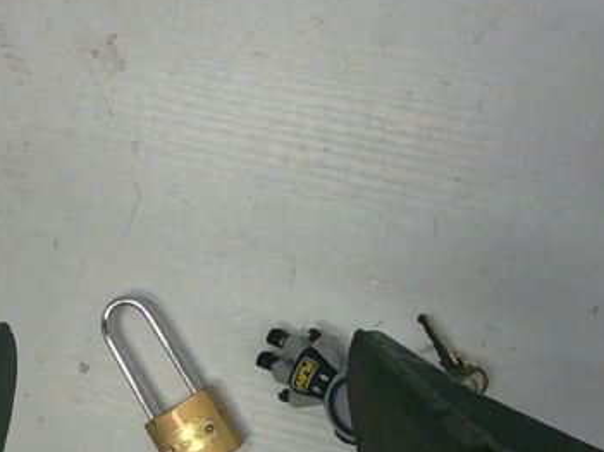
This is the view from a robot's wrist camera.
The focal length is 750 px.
1. Taking the surface at [355, 411] as the closer one, how much farther is the surface at [597, 420] in inches? Answer in JSON.
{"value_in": 5}
2. Calculate the distance from the surface at [355, 411] to the surface at [467, 128]. (in inches) Answer in JSON.
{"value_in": 6}
3. Estimate the distance from the camera to the surface at [467, 128]. (in inches) Answer in JSON.
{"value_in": 11}
4. Less than 5 inches from the camera: is that where the surface at [580, 270] is? Answer in JSON.
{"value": false}
5. distance camera the surface at [477, 253]
(in inches) Answer in JSON.
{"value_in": 11}
6. So how far is the surface at [57, 19] from the surface at [477, 253] in inches? Answer in JSON.
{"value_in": 7}
